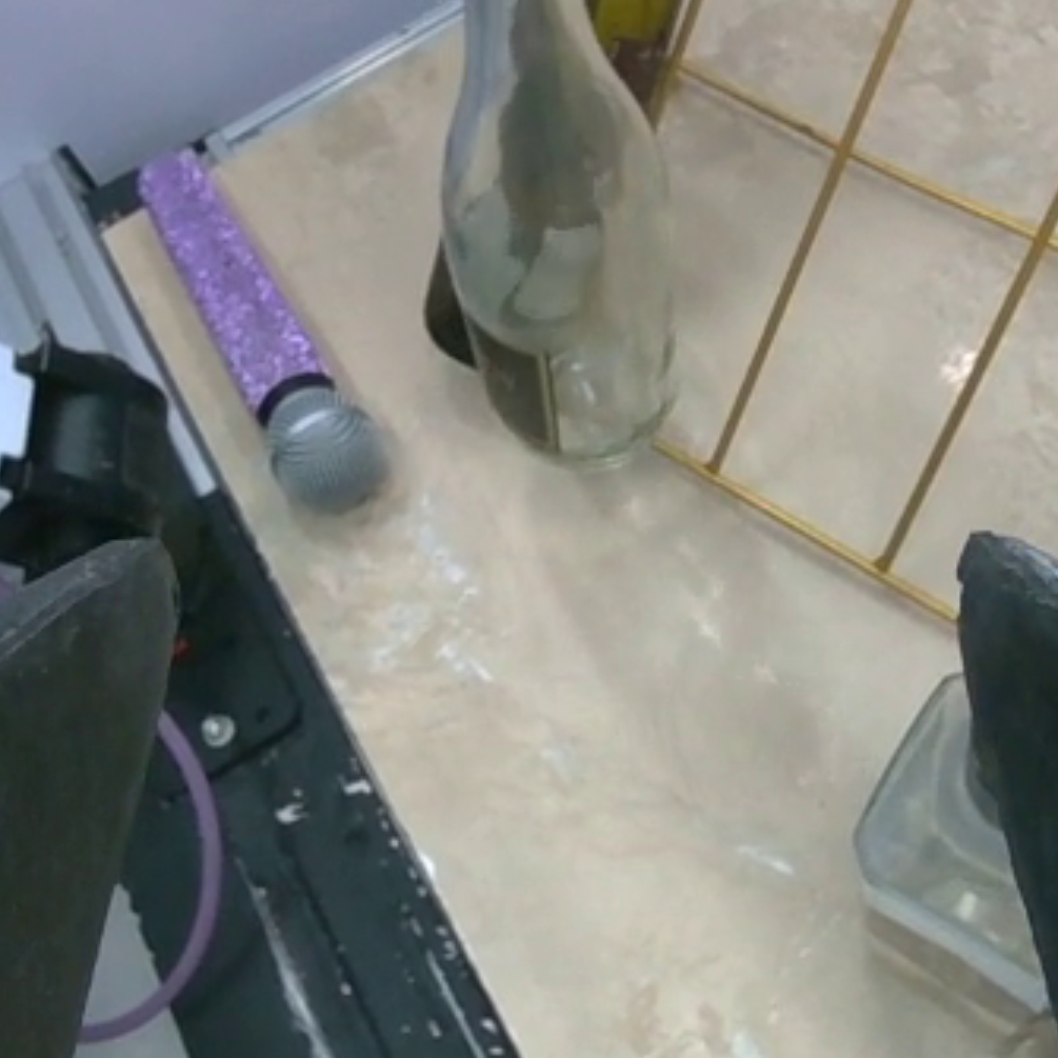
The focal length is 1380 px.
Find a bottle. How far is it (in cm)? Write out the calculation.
Position in the image: (557, 247)
Endpoints: (442, 224), (666, 214)
Span in the image = √((666 - 442)² + (224 - 214)²) = 224 px
Physical span ≈ 7.6 cm
Depth = focal length × physical span / span in the image = 1380 × 7.6 / 224 = 46.8 cm
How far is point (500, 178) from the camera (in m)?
0.431
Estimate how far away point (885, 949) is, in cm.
50.4
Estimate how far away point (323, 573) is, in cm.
63.0
